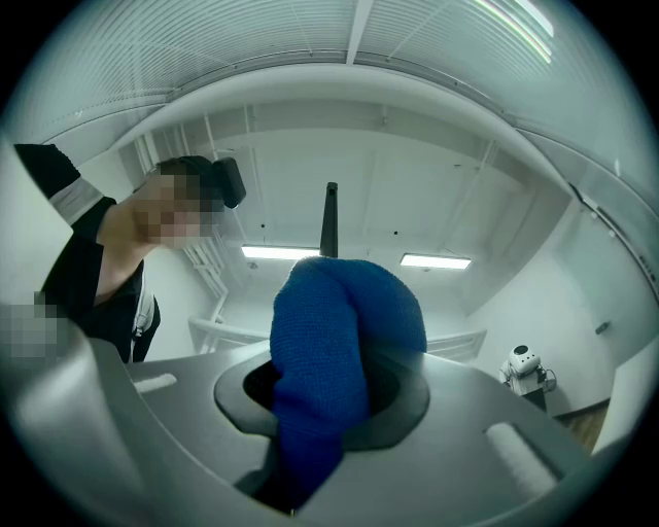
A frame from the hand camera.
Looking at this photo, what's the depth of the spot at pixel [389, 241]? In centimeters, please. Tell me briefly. From the lens, the spot at pixel [389, 241] is about 214.3 centimeters away.
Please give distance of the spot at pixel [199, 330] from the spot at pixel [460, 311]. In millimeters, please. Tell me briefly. Straight-line distance, the spot at pixel [199, 330] to the spot at pixel [460, 311]: 4673 millimeters.
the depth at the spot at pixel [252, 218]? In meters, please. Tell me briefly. The spot at pixel [252, 218] appears at a camera distance of 1.996 meters.
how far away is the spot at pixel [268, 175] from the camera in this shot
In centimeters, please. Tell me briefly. The depth of the spot at pixel [268, 175] is 157.4 centimeters.
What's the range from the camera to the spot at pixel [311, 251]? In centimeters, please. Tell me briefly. The z-distance from the camera to the spot at pixel [311, 251] is 170.3 centimeters.
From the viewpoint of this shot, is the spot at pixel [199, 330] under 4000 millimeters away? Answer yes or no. yes
